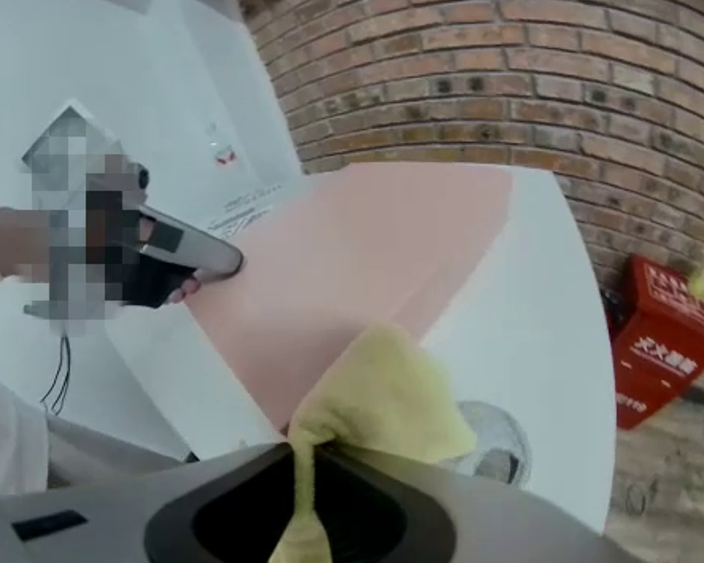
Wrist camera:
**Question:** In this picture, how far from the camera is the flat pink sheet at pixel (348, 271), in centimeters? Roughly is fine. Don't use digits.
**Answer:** sixteen centimetres

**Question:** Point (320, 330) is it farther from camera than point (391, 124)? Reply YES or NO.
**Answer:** NO

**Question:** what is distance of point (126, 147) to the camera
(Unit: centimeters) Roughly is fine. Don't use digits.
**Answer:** forty-five centimetres

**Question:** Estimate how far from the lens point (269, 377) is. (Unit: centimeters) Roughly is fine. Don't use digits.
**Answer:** eleven centimetres

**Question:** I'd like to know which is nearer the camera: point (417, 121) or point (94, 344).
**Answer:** point (94, 344)

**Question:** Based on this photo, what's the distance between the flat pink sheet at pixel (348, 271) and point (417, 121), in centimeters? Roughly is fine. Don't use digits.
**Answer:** sixty-five centimetres

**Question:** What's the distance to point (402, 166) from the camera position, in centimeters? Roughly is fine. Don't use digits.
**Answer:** thirty centimetres

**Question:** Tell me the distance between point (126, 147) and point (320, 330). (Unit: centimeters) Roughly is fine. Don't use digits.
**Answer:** seventy-seven centimetres

